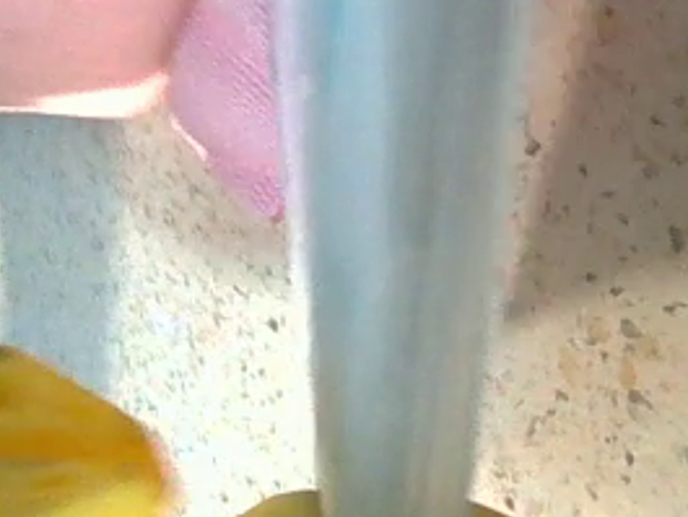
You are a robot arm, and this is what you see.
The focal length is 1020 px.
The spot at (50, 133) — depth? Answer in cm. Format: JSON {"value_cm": 34.0}
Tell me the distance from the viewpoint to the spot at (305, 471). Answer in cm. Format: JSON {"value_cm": 22.8}
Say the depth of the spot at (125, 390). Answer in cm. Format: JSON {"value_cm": 32.7}
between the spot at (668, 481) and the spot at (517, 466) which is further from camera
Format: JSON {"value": "spot at (517, 466)"}
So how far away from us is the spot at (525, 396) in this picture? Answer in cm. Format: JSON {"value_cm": 15.4}
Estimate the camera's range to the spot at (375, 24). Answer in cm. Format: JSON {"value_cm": 11.8}
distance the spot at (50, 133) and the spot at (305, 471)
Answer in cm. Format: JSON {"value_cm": 16.8}
